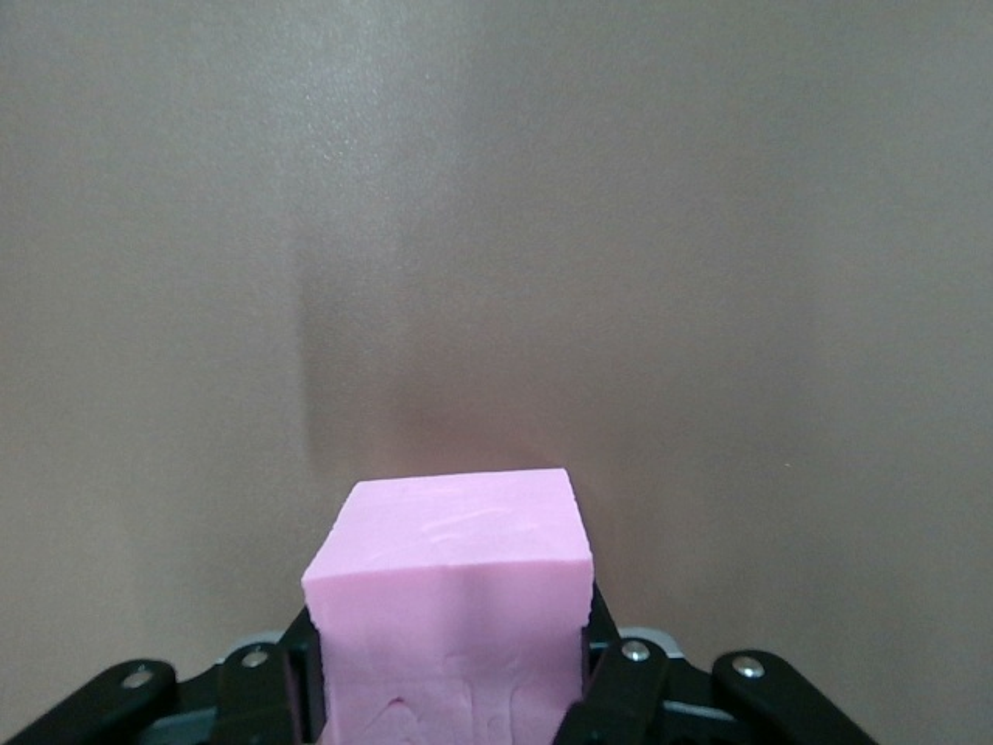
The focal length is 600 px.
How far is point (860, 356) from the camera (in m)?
0.176
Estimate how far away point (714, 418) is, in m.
0.178
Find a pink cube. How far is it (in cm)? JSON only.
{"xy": [450, 582], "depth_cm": 11.9}
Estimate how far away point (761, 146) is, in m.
0.166
